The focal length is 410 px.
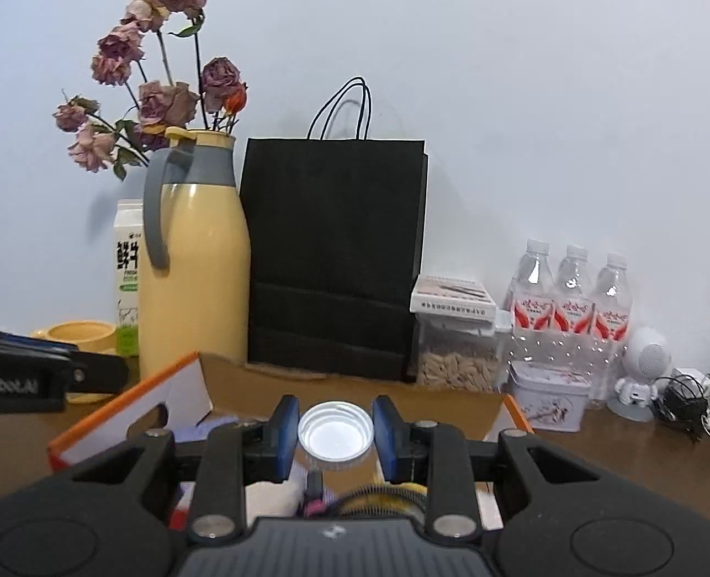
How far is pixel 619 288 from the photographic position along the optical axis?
0.50 metres

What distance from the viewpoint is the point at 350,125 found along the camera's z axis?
1.967 ft

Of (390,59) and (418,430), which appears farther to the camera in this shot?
(390,59)

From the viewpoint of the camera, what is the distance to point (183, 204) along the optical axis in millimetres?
409

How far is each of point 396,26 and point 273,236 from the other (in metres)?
0.39

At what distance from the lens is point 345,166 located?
1.652ft

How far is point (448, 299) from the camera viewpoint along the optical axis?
0.45m

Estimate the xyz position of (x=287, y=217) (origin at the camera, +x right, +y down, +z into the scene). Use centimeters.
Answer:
(-8.9, -9.5, 53.3)

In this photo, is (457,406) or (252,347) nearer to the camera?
(457,406)

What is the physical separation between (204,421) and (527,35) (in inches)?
27.41

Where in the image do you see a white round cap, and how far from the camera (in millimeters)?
[335, 432], 121 millimeters

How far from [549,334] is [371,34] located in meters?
0.53

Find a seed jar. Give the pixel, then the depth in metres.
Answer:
(456, 345), 0.480 metres

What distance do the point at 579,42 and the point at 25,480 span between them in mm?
878

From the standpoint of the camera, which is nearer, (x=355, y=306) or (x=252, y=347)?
(x=355, y=306)

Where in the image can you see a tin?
(547, 401)

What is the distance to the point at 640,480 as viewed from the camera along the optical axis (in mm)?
328

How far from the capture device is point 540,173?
1.786 ft

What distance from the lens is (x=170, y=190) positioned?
41.2 cm

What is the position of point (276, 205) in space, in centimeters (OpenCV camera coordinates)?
(-10.4, -11.1, 53.5)
